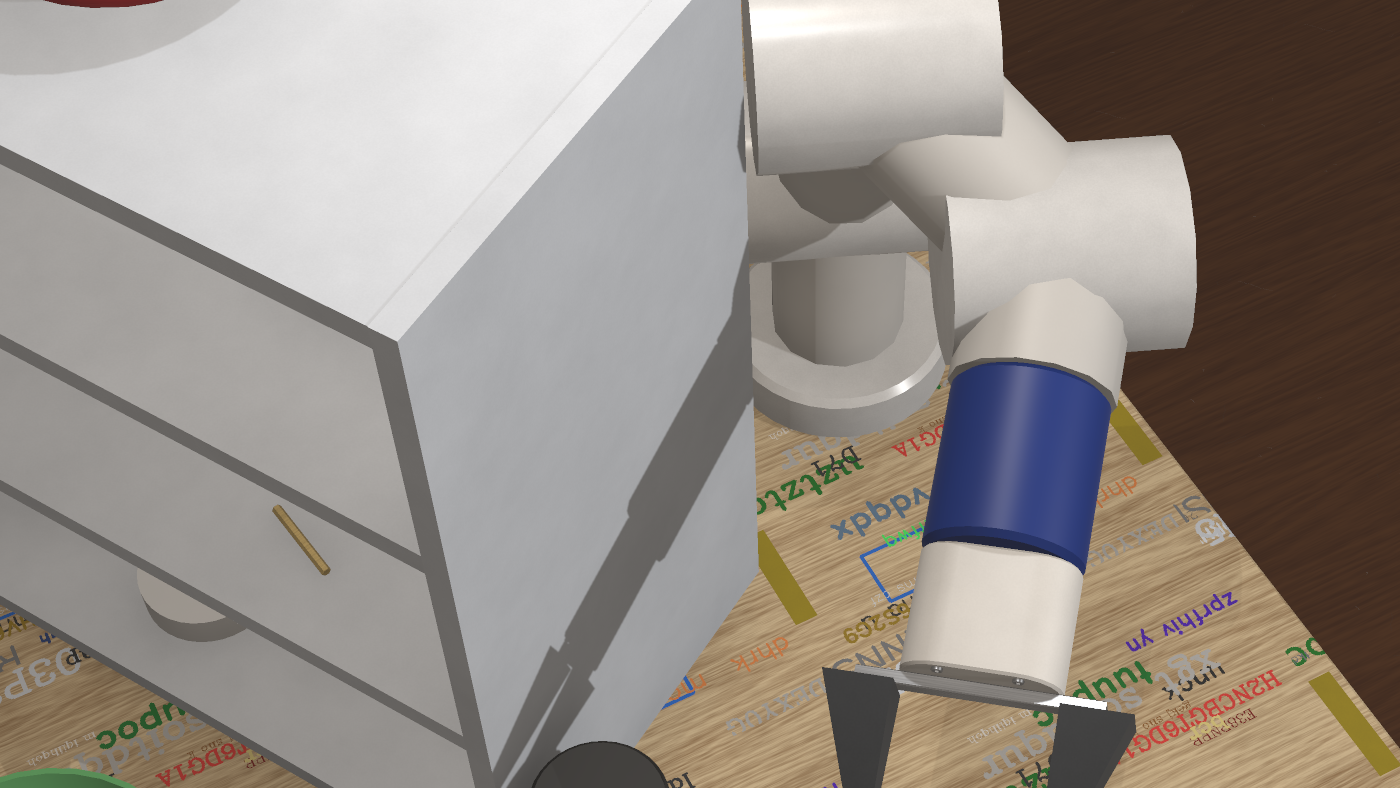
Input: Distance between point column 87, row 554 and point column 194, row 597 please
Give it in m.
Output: about 0.21 meters
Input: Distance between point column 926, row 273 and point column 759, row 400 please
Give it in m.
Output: about 0.12 meters
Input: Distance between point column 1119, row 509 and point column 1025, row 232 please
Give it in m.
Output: about 0.34 meters
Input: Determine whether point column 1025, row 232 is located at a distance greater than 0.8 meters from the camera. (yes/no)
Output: yes
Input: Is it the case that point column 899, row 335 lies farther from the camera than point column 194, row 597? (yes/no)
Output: yes
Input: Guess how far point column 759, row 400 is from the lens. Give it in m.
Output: about 1.39 meters
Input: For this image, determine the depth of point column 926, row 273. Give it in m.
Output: about 1.42 meters
